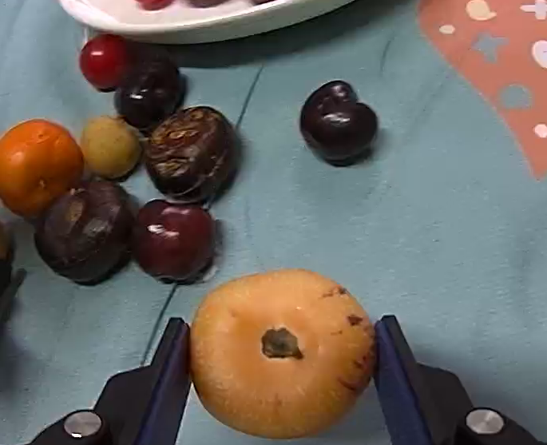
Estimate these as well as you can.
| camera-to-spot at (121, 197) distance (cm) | 19.2 |
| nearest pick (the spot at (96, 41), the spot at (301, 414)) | spot at (301, 414) |
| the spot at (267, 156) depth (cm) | 20.5 |
